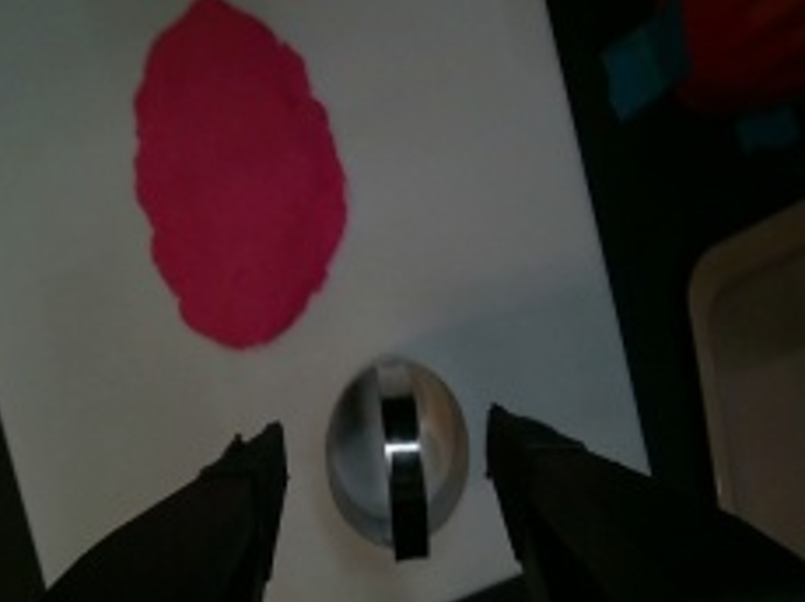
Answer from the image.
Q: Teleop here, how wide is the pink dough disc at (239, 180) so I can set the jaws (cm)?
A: About 8.8 cm
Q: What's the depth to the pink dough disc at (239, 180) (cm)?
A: About 24.0 cm
